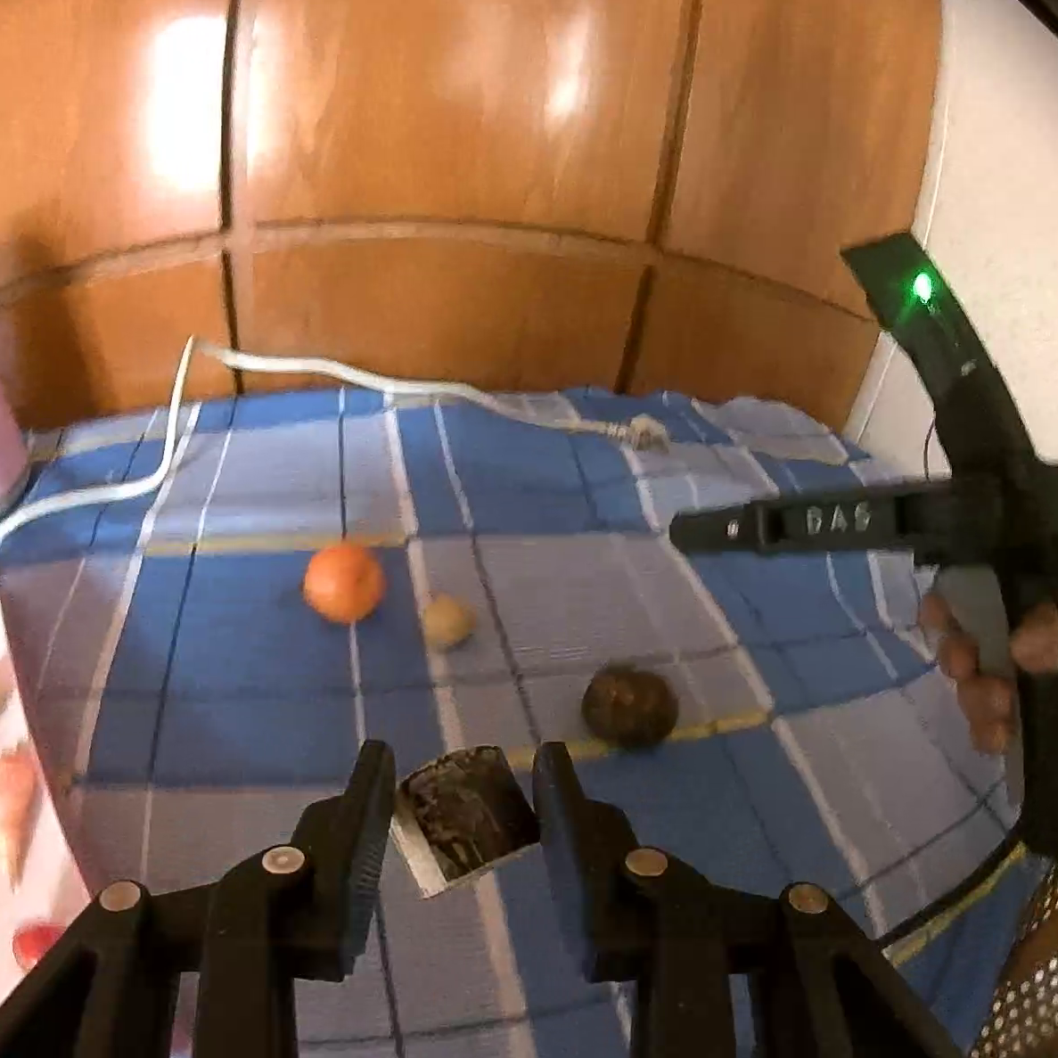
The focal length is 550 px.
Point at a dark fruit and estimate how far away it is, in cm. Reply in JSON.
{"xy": [631, 708], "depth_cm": 23.2}
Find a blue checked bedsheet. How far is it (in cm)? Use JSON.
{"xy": [200, 704], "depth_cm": 23.3}
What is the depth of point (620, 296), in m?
0.460
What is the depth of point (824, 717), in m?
0.259
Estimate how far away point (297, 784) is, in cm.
21.3
